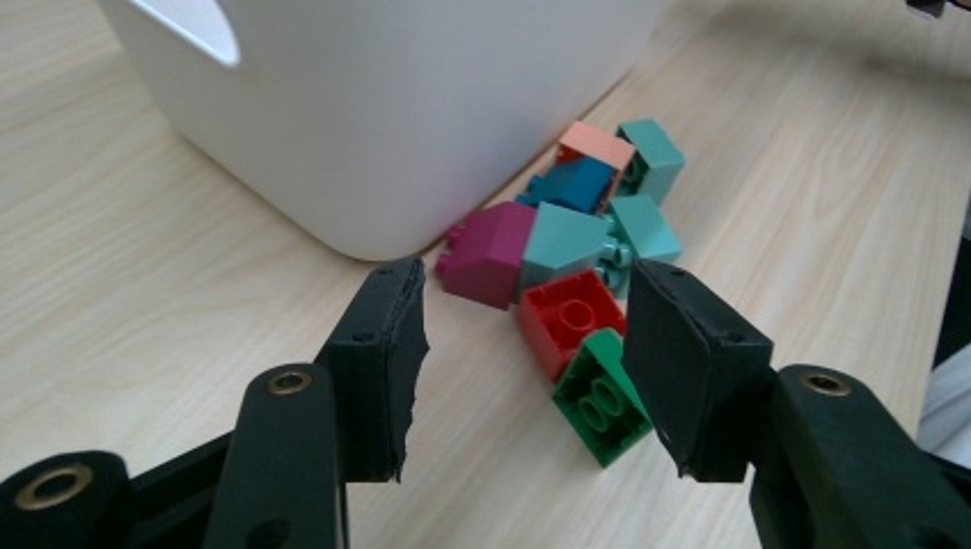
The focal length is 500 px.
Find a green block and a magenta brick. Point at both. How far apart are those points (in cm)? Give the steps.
Green block: at (594, 394), depth ≈ 16.4 cm
Magenta brick: at (479, 259), depth ≈ 18.7 cm
Difference in the image plane ≈ 5.9 cm
Depth difference = 18.7 - 16.4 = 2.3 cm
Distance = √(difference in the image plane² + depth difference²) = √(5.9² + 2.3²) = 6.3 cm
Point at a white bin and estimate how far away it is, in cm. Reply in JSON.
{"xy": [376, 106], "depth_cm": 14.1}
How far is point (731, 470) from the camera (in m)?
0.077
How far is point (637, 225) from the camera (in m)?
0.201
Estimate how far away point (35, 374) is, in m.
0.176
